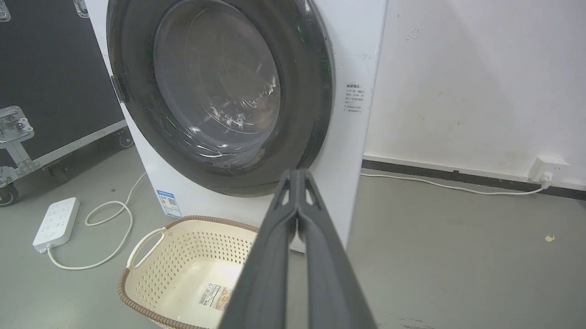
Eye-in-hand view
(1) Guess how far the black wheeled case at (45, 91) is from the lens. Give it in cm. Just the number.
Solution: 83.5
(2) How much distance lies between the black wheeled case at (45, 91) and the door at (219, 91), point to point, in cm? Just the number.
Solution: 89.7
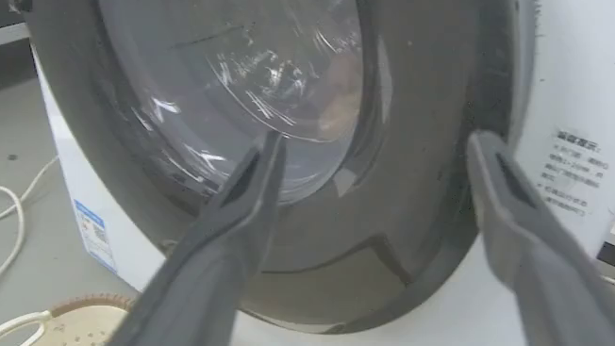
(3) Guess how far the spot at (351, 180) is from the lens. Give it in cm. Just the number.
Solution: 28.5
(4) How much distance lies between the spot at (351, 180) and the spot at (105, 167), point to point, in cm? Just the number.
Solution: 31.0
